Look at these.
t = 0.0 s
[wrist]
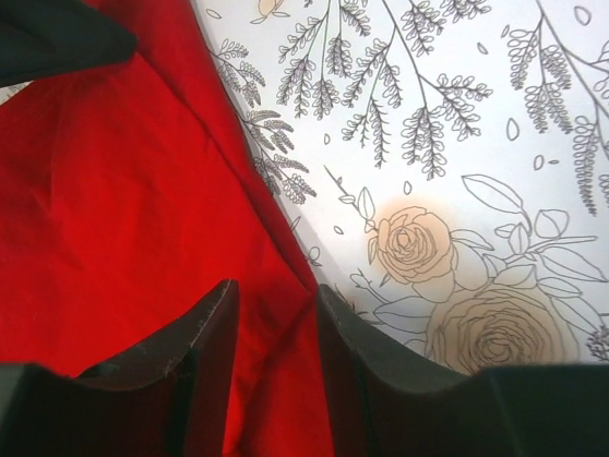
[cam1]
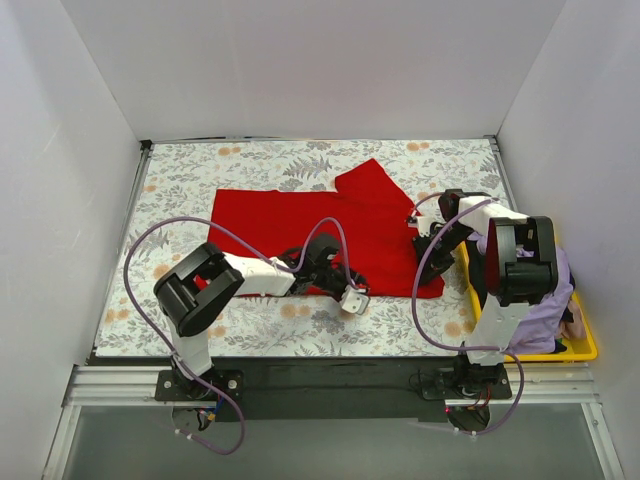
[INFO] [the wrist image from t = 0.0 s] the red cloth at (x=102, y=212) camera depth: 21.3 centimeters
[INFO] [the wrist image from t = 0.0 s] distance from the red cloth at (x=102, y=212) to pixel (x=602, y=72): 21.1 centimeters
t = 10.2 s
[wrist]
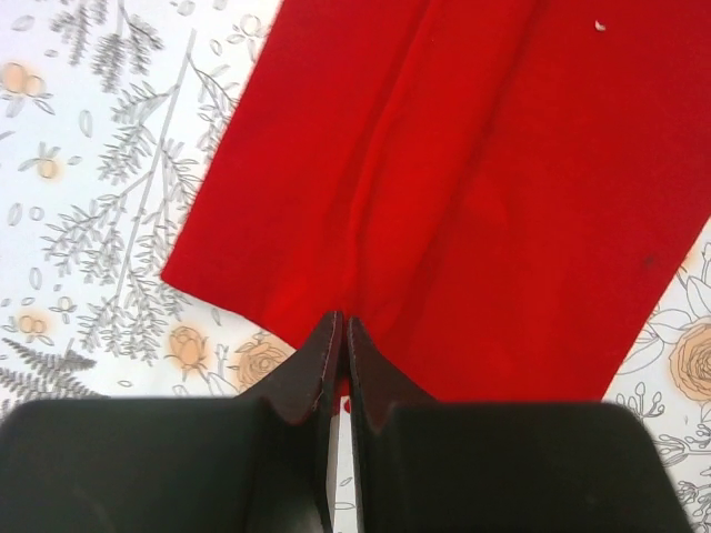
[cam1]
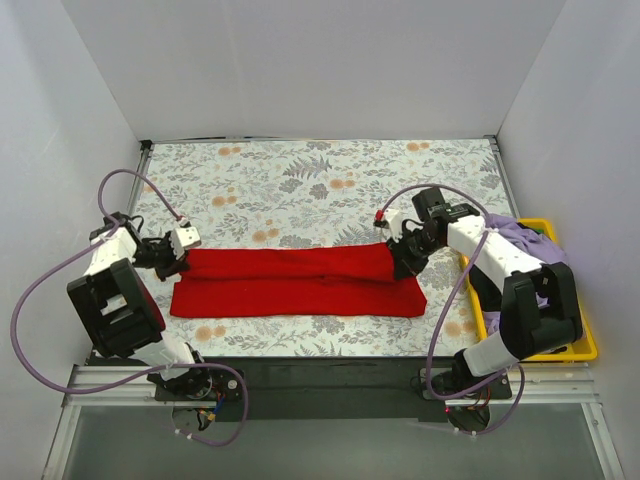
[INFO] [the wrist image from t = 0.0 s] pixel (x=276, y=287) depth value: 17.0 centimeters
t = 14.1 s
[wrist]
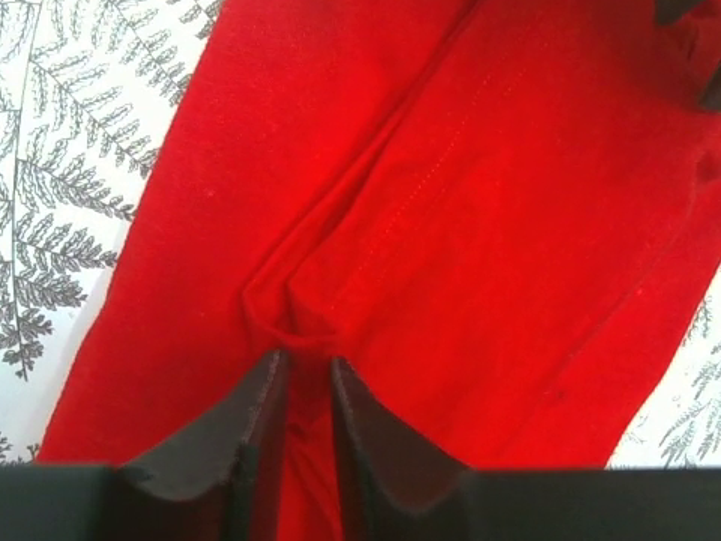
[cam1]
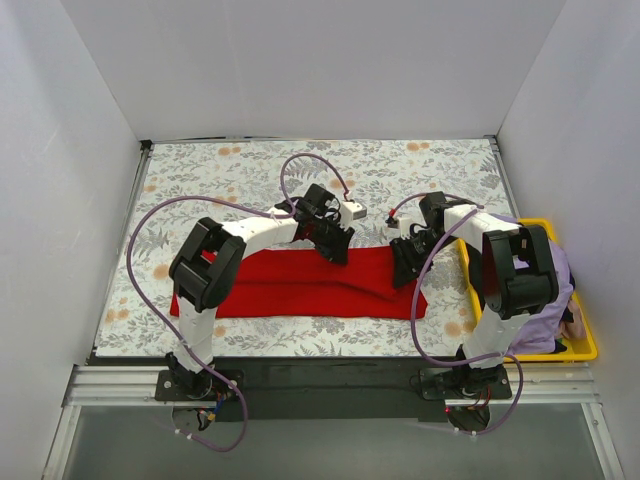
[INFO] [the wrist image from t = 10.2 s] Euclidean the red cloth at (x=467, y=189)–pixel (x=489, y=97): 3.8 centimeters
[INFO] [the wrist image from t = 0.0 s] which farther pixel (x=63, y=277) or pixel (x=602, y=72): pixel (x=63, y=277)
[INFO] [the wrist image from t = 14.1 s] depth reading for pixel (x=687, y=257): 22.4 centimeters
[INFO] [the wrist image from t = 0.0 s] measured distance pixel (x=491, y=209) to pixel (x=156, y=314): 14.9 centimeters
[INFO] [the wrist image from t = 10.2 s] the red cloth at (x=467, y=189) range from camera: 18.4 centimeters
